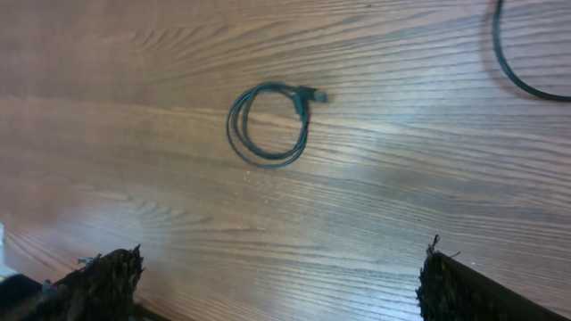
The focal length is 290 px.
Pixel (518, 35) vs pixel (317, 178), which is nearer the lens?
pixel (518, 35)
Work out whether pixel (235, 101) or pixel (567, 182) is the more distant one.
pixel (235, 101)
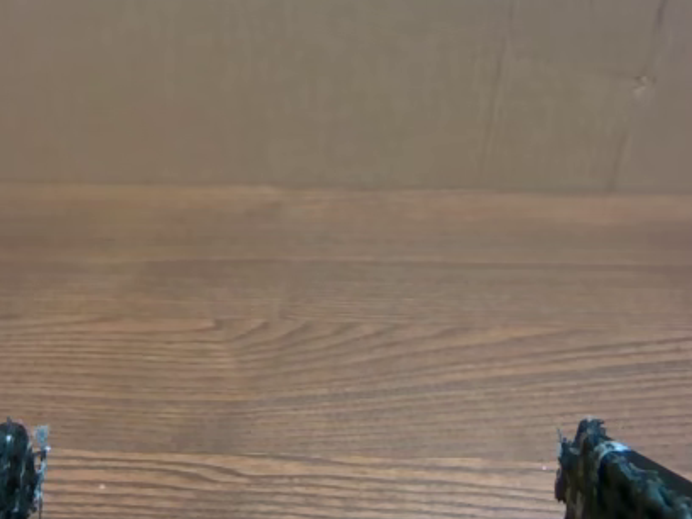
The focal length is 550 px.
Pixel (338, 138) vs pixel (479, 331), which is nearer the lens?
pixel (479, 331)
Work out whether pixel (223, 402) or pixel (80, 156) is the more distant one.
pixel (80, 156)
